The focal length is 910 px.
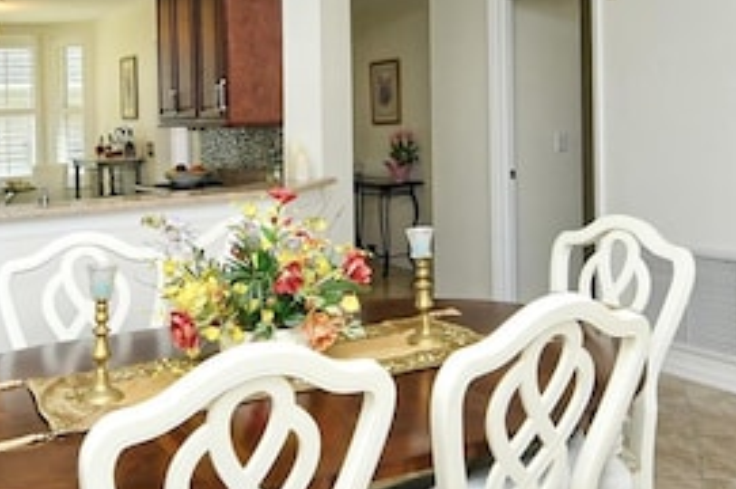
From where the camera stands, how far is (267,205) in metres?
2.09

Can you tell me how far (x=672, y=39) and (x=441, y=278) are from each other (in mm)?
2478

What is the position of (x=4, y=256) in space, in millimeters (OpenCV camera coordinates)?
(-1289, 38, 3163)

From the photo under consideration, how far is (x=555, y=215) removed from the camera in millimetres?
5876

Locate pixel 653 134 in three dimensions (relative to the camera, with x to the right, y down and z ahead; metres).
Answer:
(1.38, -0.55, 4.51)

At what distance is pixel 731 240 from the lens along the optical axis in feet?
13.8

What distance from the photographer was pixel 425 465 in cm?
166

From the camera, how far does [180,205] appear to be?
3.53m

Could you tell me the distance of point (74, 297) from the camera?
247 cm

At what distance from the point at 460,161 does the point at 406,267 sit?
1.91m

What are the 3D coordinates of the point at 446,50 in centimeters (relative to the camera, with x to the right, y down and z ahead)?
(50, -127, 586)

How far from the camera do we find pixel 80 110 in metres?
9.63

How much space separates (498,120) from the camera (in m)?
5.54

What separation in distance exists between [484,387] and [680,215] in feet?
9.03

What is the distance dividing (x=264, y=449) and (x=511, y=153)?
441 cm

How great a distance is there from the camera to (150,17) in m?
7.67
